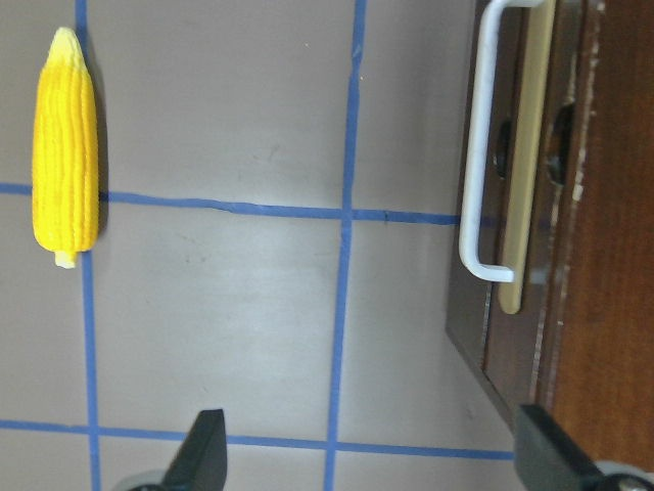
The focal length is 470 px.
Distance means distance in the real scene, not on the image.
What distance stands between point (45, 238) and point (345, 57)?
30.4 centimetres

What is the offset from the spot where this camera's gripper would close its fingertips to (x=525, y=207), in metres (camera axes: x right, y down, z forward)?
(0.097, -0.080, 0.105)

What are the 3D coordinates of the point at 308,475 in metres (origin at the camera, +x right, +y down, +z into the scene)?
(-0.023, 0.237, 0.494)

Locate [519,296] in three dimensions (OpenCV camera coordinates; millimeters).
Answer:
(110, 28, 276)

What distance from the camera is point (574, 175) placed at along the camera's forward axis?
227mm

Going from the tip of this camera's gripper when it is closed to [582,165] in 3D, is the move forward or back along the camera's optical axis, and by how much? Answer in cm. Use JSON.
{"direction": "forward", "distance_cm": 6.3}

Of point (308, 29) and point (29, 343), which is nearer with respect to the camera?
point (308, 29)

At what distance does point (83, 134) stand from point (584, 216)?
0.38 metres

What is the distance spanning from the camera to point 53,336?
468 millimetres

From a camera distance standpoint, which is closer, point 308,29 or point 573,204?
point 573,204

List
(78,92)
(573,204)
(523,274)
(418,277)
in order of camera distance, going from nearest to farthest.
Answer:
(573,204), (523,274), (78,92), (418,277)

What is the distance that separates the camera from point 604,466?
9.70 inches

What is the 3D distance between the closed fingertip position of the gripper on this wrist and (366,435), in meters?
0.35

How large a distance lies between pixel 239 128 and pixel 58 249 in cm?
18.9

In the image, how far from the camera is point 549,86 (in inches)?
9.91

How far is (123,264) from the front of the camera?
45.4cm

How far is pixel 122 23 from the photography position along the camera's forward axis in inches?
16.35

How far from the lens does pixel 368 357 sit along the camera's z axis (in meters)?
0.47

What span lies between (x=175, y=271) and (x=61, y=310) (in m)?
0.12

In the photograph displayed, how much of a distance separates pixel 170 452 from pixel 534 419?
453mm

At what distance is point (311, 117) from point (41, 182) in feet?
0.78

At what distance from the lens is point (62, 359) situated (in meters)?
0.47

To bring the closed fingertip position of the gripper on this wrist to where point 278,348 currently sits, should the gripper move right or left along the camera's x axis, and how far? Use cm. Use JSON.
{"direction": "left", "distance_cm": 6.3}

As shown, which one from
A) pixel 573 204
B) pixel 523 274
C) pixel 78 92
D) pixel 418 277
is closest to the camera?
pixel 573 204

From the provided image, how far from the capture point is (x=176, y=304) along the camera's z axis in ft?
1.51

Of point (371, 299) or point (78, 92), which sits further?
point (371, 299)

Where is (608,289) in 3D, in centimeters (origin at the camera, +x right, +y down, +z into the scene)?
(13.8, 2.1, 23.4)
